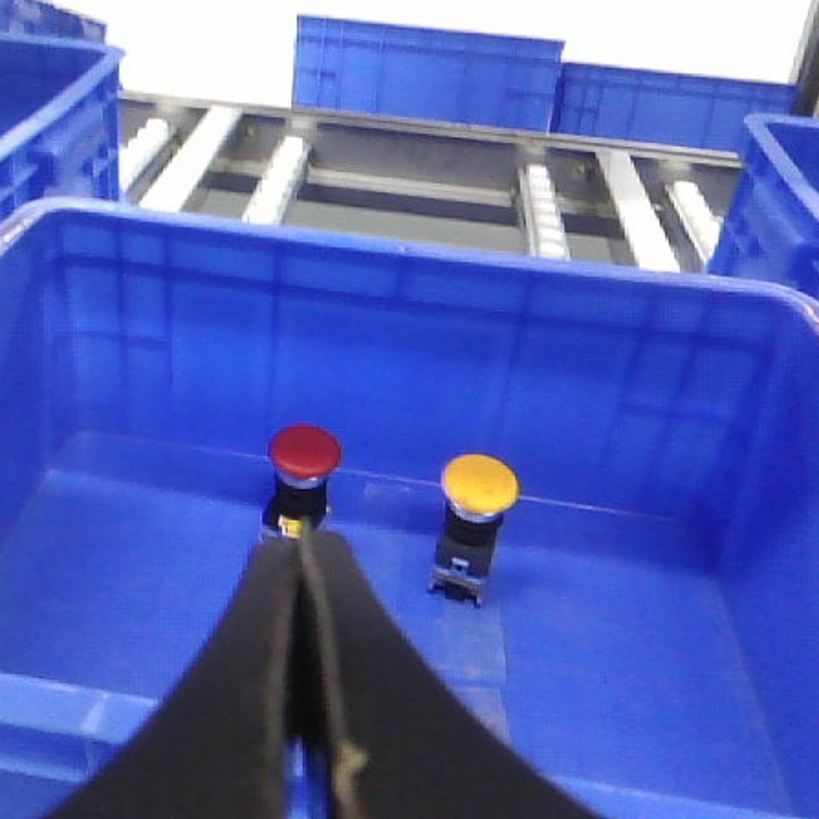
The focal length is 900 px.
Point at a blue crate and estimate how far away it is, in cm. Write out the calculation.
Position in the image: (354, 66)
Endpoints: (295, 60), (556, 86)
Span in pixels = sqrt((556 - 295)^2 + (86 - 60)^2) = 262 px
Actual span: about 42.6 cm
Depth = focal length * actual span / span in pixels = 900 * 42.6 / 262 = 146.3 cm
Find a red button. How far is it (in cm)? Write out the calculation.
Position in the image: (301, 451)
Endpoints: (270, 451), (339, 451)
Span in pixels = 339 - 270 = 69 px
Actual span: about 3.8 cm
Depth = focal length * actual span / span in pixels = 900 * 3.8 / 69 = 49.6 cm
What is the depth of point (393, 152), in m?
1.16
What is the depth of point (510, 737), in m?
0.44
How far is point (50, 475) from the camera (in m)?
0.56
